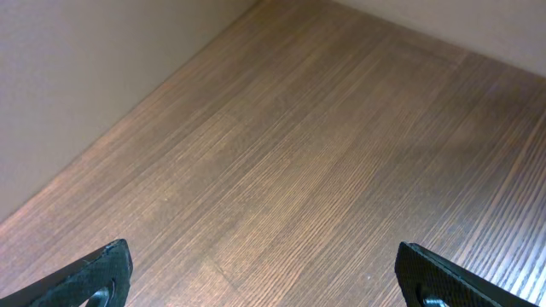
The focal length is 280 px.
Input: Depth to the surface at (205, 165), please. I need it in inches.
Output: 16.1 inches
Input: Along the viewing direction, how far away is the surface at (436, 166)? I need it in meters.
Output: 0.356 meters
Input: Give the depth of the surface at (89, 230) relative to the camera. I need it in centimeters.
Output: 38.8 centimeters
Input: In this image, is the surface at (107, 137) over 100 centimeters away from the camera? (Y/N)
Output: N
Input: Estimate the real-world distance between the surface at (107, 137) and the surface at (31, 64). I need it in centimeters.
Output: 15.2 centimeters
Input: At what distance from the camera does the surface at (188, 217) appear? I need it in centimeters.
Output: 37.4 centimeters
